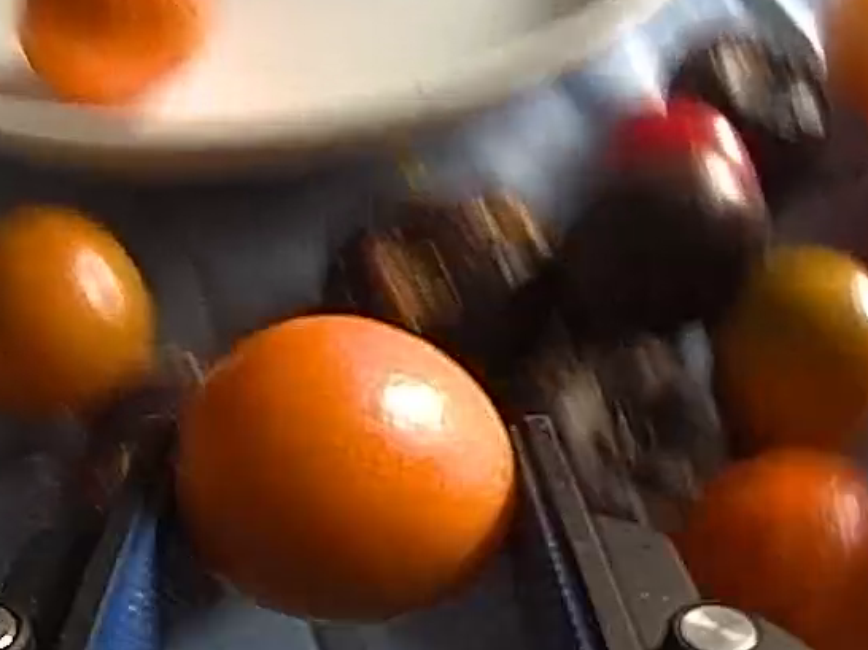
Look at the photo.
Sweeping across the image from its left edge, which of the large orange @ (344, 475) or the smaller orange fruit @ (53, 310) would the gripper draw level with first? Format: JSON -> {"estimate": "the smaller orange fruit"}
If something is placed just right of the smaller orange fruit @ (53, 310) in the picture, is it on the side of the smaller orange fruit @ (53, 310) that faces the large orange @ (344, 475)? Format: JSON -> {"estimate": "yes"}
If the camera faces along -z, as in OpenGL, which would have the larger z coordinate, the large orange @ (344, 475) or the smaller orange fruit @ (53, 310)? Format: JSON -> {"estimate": "the large orange"}
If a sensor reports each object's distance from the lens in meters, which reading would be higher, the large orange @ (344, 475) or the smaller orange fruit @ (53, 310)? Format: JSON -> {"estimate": "the smaller orange fruit"}
